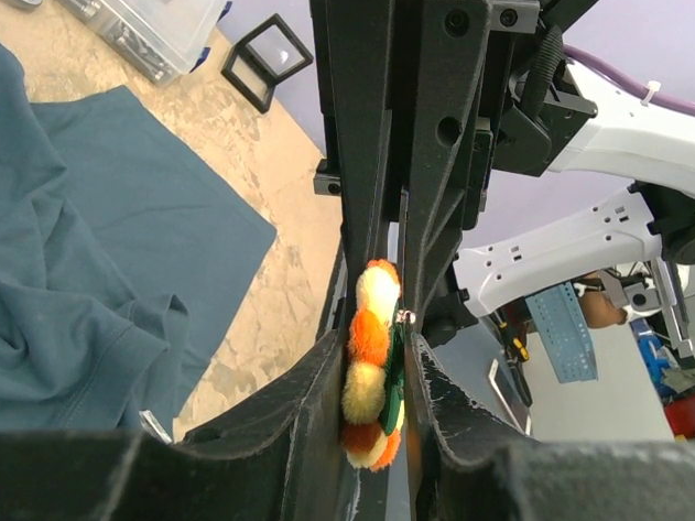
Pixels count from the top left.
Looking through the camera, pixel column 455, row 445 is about 2.5 inches away.
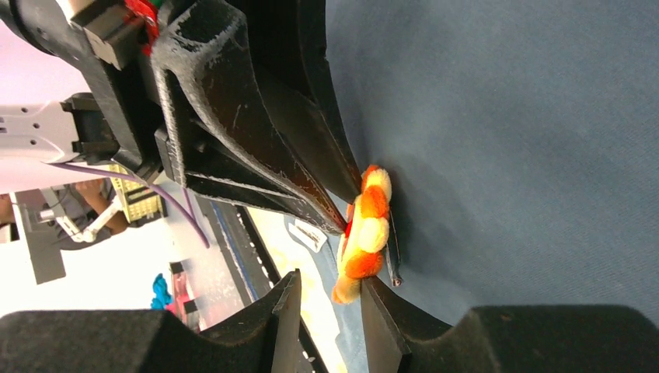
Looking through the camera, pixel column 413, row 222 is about 6.2 inches away.
